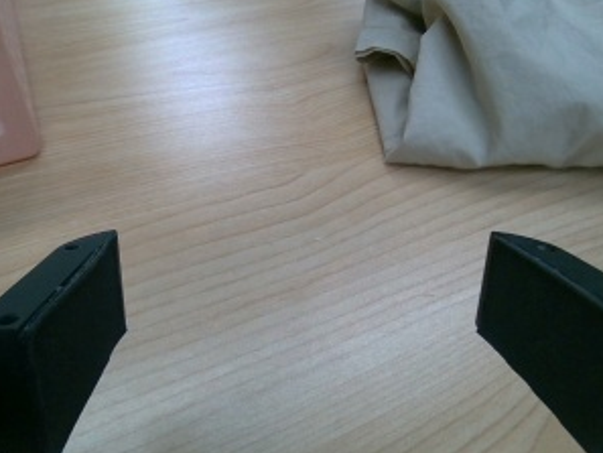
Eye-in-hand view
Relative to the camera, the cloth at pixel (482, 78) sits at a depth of 20.7 cm.
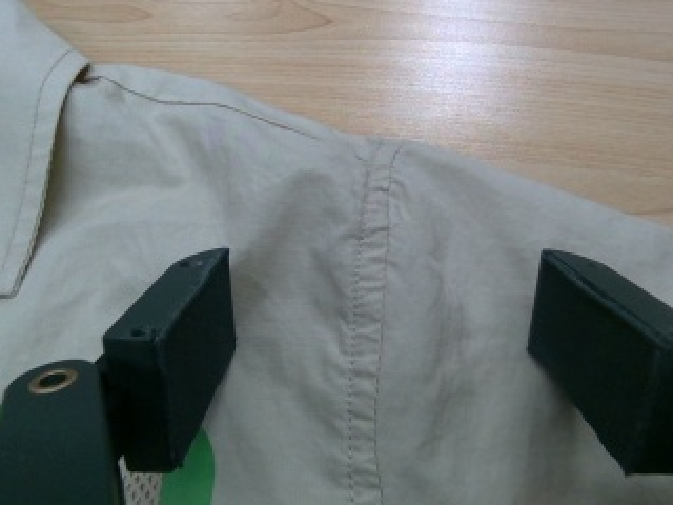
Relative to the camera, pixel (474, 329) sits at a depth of 9.3 cm.
